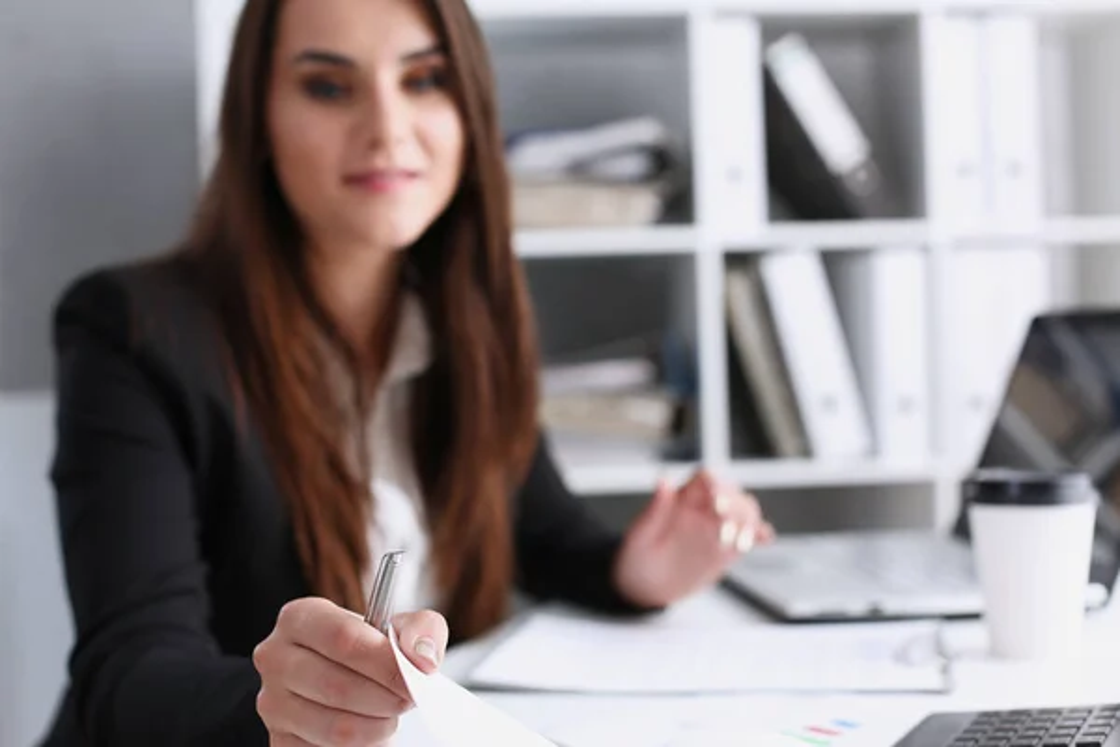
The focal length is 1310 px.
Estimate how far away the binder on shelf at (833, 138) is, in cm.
178.4
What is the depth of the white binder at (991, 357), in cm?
181.1
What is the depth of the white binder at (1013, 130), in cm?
179.3
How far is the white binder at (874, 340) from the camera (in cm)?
177.6
